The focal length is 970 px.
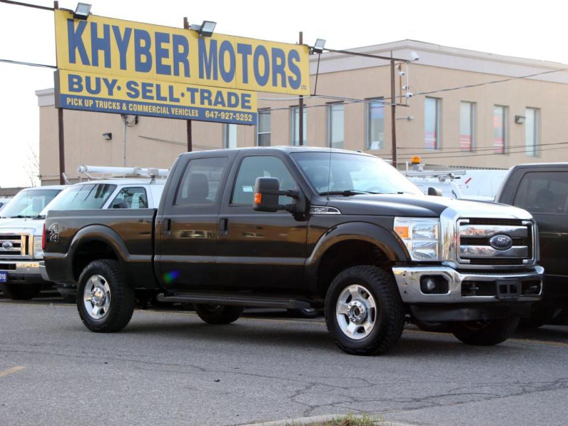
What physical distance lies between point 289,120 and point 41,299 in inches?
839

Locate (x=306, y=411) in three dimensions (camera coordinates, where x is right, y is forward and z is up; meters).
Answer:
(0.15, 6.64, -1.35)

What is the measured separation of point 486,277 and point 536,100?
3146 centimetres

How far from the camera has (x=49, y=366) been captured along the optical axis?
28.8 ft

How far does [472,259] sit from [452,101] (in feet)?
91.4

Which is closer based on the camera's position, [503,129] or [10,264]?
[10,264]

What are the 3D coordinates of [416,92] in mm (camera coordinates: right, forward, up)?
(4755, 35006, 4333)

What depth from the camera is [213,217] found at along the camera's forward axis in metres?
10.5

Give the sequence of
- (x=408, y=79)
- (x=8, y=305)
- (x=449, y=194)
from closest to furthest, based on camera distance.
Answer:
(x=8, y=305)
(x=449, y=194)
(x=408, y=79)

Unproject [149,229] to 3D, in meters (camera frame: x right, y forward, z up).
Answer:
(-1.54, 11.19, -0.19)

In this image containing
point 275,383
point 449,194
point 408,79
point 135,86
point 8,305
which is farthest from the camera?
point 408,79

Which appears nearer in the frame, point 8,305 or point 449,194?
point 8,305

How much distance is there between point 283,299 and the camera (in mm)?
9923

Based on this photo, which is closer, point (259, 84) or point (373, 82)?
point (259, 84)

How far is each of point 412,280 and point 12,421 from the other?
3.87 meters

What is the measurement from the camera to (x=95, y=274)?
1169 centimetres

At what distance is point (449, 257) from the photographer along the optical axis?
888 cm

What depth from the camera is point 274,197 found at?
964 centimetres

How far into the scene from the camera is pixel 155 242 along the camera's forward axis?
36.4 feet

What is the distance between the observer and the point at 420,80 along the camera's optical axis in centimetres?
3510

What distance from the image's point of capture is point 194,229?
35.1 ft

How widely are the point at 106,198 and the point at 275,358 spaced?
23.4ft

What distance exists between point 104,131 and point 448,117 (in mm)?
17644
